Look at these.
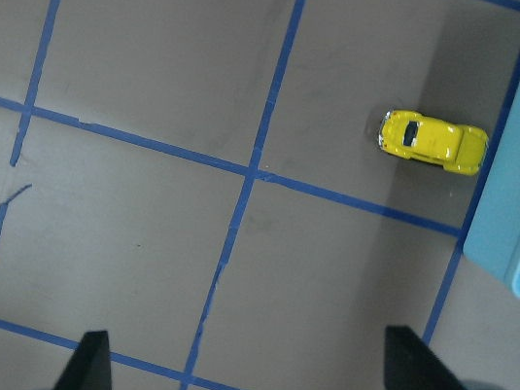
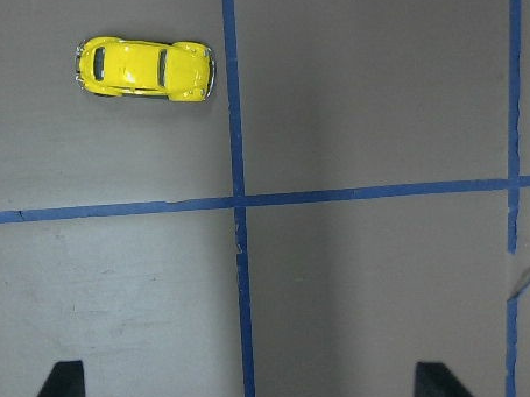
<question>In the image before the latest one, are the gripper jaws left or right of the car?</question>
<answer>Left.</answer>
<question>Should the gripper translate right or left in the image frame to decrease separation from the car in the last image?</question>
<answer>Left.</answer>
